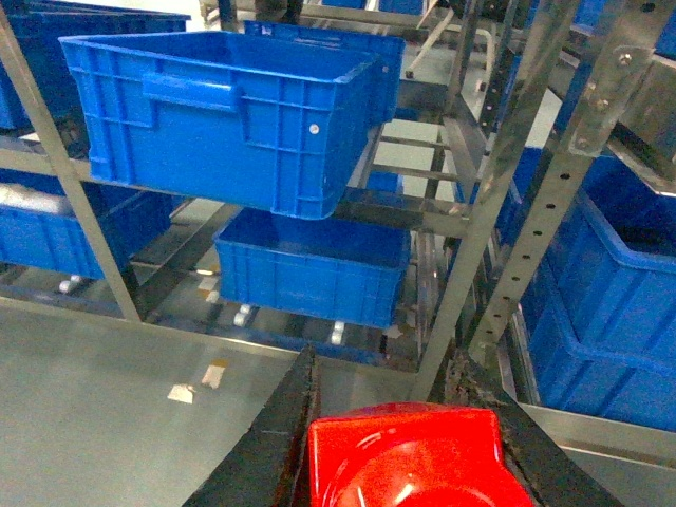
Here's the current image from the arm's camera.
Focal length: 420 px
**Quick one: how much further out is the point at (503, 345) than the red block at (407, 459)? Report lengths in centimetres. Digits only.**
78

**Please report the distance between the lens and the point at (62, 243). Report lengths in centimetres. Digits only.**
98

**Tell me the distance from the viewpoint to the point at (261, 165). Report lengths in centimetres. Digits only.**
49

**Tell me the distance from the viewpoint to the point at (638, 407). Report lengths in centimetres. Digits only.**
70

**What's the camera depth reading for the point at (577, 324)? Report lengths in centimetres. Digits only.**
66

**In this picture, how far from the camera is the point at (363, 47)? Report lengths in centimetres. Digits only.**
84

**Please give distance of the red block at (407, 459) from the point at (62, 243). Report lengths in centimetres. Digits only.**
114

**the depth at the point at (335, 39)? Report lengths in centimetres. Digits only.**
84

